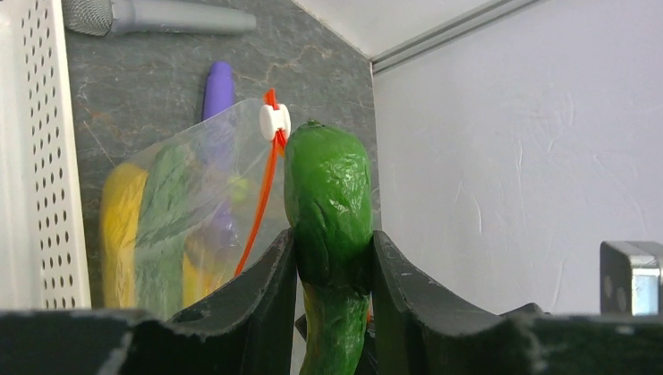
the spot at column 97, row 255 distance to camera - 13 inches
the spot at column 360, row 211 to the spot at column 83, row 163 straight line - 13 inches
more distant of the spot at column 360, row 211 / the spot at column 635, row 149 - the spot at column 635, row 149
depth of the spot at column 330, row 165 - 5 inches
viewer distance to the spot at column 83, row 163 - 14 inches
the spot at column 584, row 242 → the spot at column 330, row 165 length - 22 inches
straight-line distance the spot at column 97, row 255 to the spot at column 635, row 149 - 26 inches
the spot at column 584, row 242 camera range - 21 inches
